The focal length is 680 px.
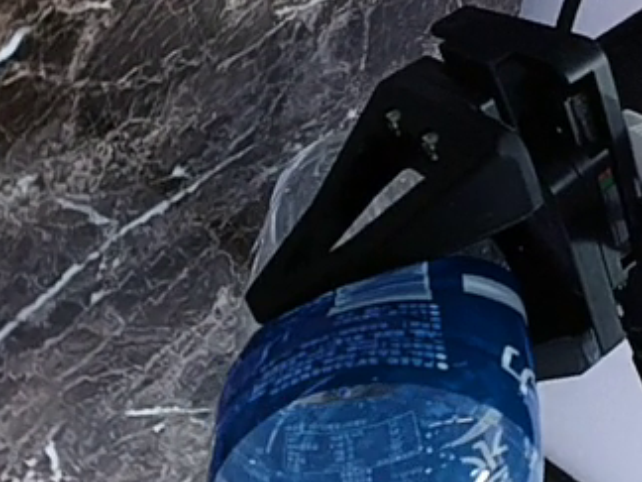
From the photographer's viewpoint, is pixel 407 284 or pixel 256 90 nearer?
pixel 407 284

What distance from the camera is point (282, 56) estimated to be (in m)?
0.323

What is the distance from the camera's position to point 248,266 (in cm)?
40.3

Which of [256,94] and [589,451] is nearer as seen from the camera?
[256,94]

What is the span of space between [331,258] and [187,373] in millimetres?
279

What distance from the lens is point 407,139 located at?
177 millimetres

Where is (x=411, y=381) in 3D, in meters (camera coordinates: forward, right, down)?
(0.121, 0.016, 0.026)

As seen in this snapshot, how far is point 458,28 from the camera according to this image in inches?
6.92

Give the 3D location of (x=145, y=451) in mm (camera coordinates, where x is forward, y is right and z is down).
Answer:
(422, -117, 136)

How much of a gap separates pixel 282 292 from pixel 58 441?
0.247m

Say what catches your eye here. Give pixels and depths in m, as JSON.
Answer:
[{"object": "blue-labelled bottle", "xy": [371, 431], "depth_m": 0.118}]

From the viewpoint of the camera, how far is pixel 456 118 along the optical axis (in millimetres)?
161

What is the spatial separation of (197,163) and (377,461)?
0.754 feet

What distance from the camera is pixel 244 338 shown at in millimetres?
439

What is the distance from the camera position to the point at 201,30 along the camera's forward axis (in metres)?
0.276

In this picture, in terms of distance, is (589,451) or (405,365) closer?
(405,365)

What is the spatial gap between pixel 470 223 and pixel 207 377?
12.50 inches

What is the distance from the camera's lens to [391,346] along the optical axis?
0.128 m
